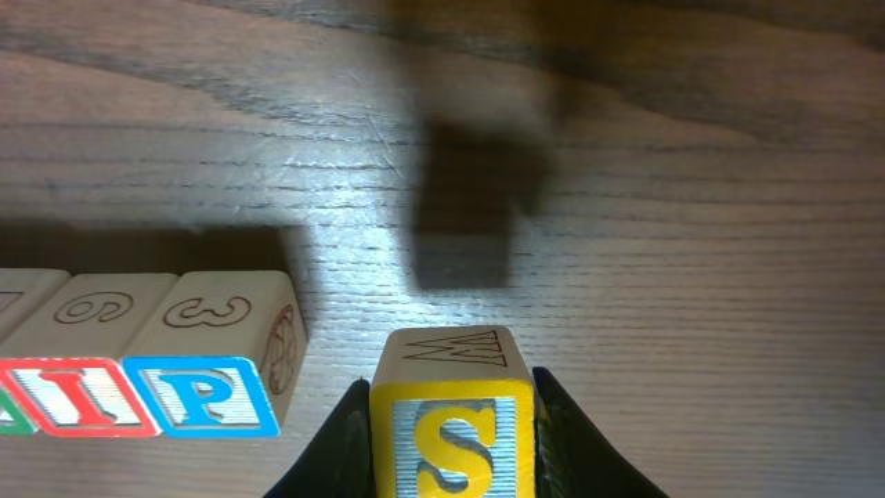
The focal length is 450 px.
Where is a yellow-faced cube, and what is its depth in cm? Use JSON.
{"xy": [452, 399], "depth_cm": 8.0}
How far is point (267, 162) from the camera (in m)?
0.104
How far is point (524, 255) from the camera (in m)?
0.118
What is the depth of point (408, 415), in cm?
8.0
